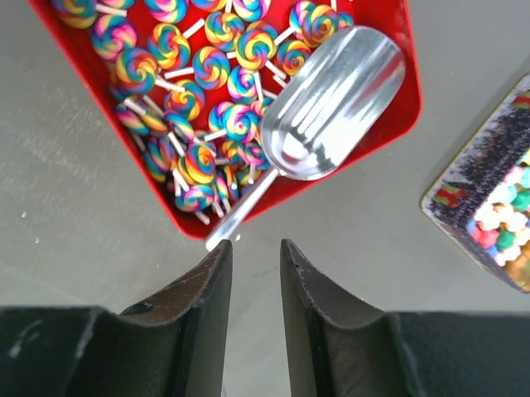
After going 300 mm forward, am I still short of the red tray located at [387, 16]? Write 1 for yes and 0 for no.
Answer: 0
The shiny metal scoop located at [350, 78] is on the left or the right of the end effector?
Answer: right
Are you pointing at the red tray located at [387, 16] closely enough that the miss is under 50 mm? Write 1 for yes and 0 for no.
Answer: 0
fingertips to the shiny metal scoop located at [350, 78], forward component along the gripper's pointing direction only? Measure in mm. Number only.
Answer: 107
